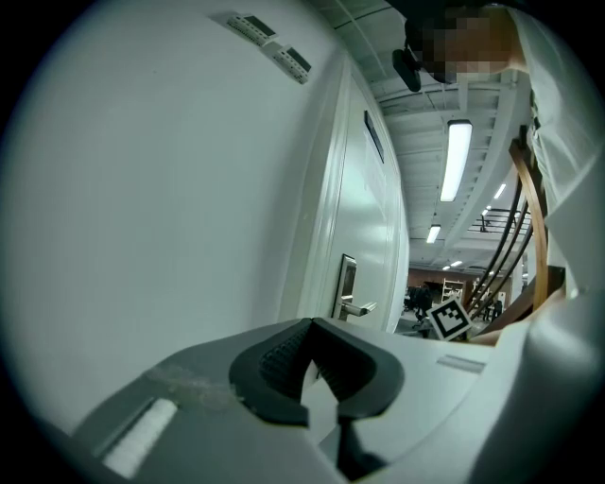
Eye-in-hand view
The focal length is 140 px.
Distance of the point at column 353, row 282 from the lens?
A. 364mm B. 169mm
A. 364mm
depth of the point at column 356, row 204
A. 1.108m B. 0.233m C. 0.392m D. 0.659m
C. 0.392m
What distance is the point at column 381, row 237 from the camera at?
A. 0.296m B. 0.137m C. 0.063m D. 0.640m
D. 0.640m
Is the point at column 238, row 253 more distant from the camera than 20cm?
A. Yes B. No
B. No
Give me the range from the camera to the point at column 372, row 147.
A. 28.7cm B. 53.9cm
B. 53.9cm
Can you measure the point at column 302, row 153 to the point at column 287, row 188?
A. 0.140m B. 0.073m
B. 0.073m
